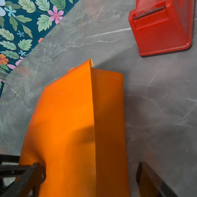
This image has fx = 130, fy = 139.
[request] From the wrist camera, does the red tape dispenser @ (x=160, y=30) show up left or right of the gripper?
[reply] Right, I think.
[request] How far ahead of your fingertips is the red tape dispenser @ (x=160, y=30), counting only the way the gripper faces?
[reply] The red tape dispenser @ (x=160, y=30): 0.095 meters.
